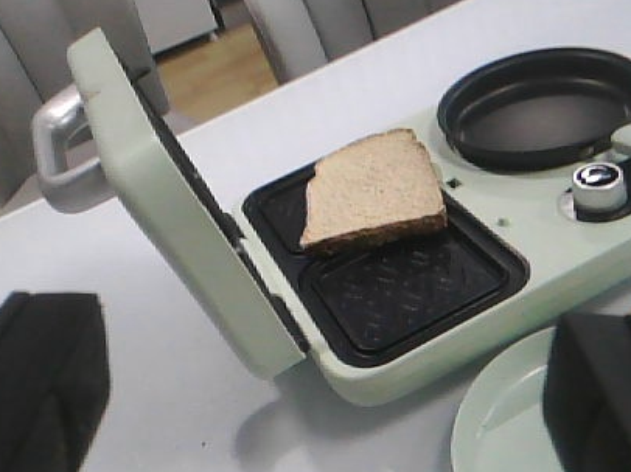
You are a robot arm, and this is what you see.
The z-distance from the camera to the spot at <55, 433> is 0.090 m.
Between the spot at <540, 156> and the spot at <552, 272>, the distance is 0.110 m.
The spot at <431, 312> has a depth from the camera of 0.479 m.
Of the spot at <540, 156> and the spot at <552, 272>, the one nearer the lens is the spot at <552, 272>.
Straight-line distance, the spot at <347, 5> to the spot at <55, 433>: 1.413 m.
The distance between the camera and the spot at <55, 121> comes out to 0.468 m.
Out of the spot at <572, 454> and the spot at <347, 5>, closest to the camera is the spot at <572, 454>.
